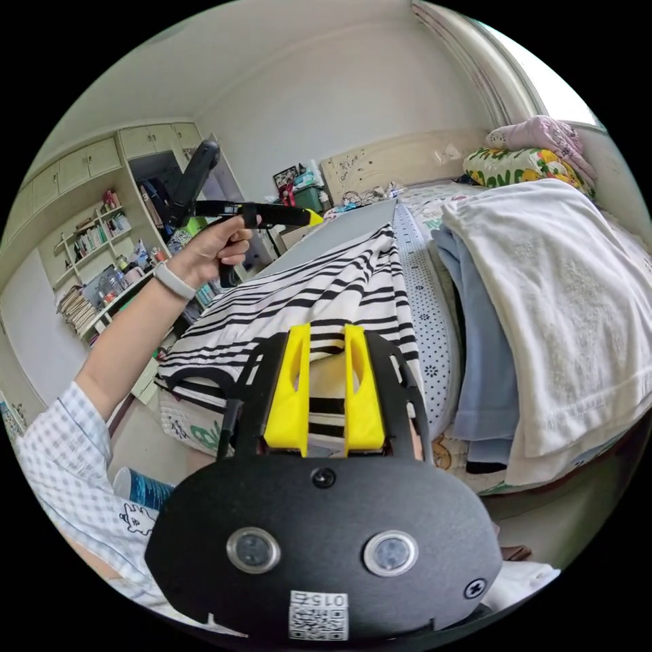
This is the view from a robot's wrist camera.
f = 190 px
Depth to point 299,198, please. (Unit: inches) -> about 67.2 inches
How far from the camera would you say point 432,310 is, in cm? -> about 18.6 centimetres
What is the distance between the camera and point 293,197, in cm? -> about 167.8 centimetres
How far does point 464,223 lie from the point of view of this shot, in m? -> about 0.181 metres
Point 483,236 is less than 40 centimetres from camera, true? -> yes
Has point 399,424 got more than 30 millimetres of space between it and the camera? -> yes
